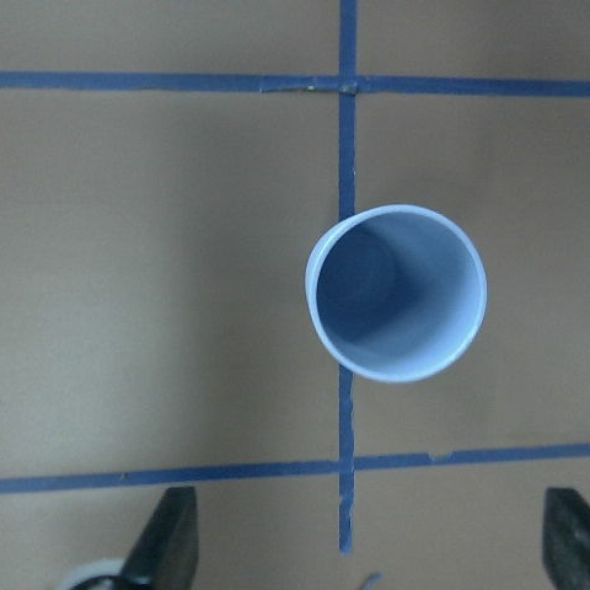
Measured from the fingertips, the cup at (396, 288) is 0.240 m away.
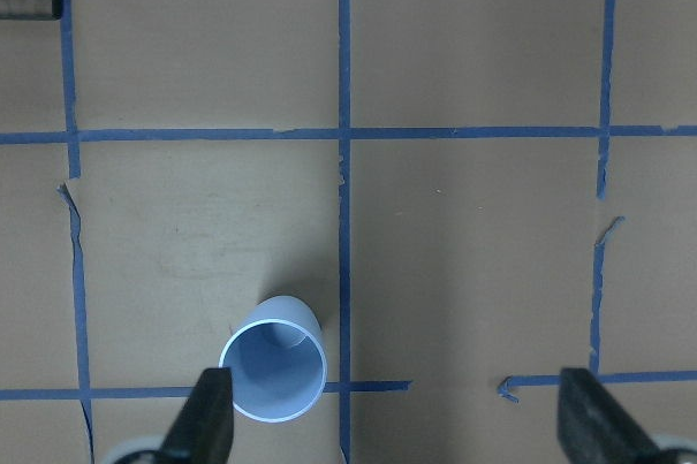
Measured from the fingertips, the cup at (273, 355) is 0.345 m away.
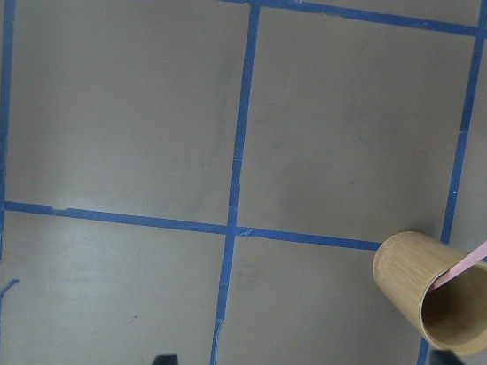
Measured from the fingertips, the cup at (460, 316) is 0.291 m away.
